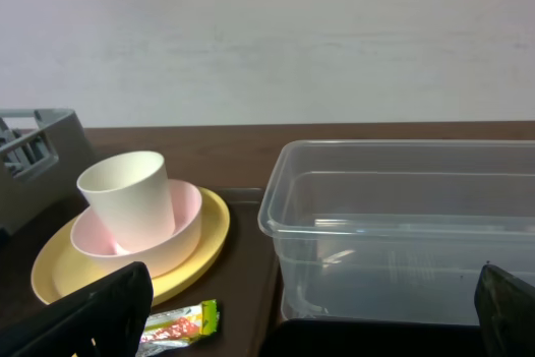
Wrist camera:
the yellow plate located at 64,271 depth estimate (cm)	31.5
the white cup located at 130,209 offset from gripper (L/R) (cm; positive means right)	-16.3
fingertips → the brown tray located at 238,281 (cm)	22.9
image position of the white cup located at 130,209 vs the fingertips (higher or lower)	higher
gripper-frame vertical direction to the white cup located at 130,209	down
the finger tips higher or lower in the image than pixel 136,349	higher
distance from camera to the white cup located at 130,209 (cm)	29.8
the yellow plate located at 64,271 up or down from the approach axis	down
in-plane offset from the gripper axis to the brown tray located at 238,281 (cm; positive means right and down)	-6.6, 14.6
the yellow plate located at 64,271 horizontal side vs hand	left
